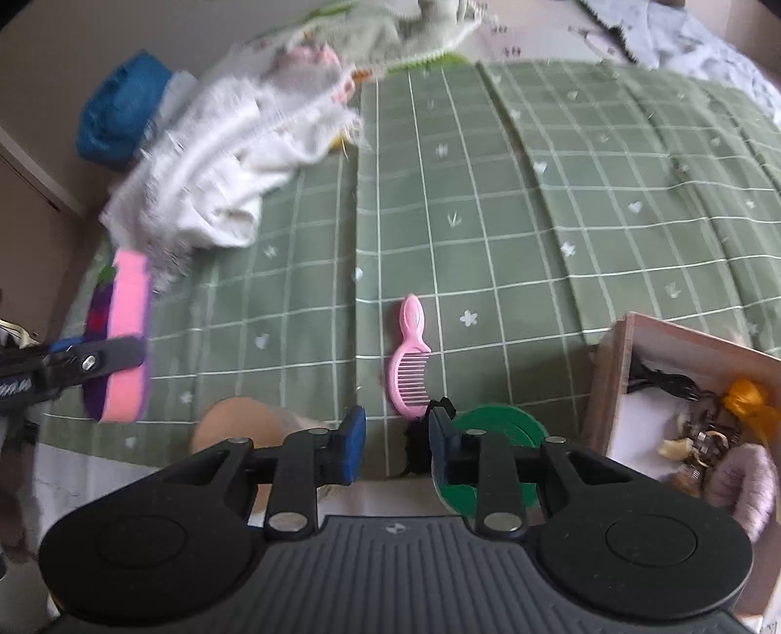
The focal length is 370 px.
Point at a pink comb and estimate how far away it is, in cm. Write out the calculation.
Position in the image: (412, 364)
Endpoints: (407, 418), (411, 294)
Span in pixels = √((411 − 407)² + (418 − 294)²) = 124 px
Actual span ≈ 9.9 cm
Depth = focal length × actual span ÷ span in pixels = 370 × 9.9 ÷ 124 = 29.5 cm
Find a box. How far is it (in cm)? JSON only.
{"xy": [609, 380], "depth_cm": 20.5}
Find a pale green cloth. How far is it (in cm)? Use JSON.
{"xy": [391, 34], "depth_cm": 46.6}
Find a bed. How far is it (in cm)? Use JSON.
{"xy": [488, 234], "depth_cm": 31.1}
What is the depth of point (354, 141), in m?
0.391
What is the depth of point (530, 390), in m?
0.257
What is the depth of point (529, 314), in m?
0.278
